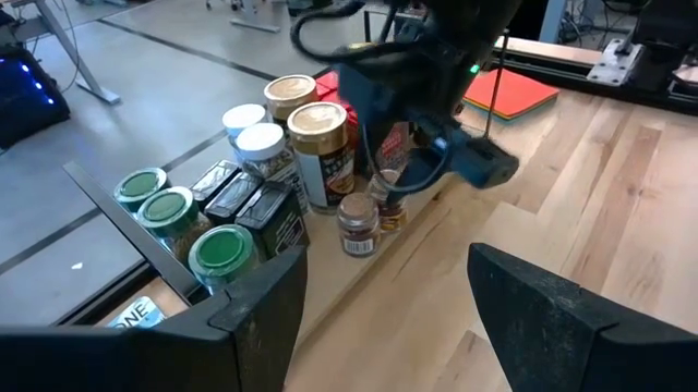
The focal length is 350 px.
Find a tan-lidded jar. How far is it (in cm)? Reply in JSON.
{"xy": [323, 150], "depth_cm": 33.3}
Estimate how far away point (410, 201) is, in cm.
40.1
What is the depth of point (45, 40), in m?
3.41
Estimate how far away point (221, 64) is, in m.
2.99
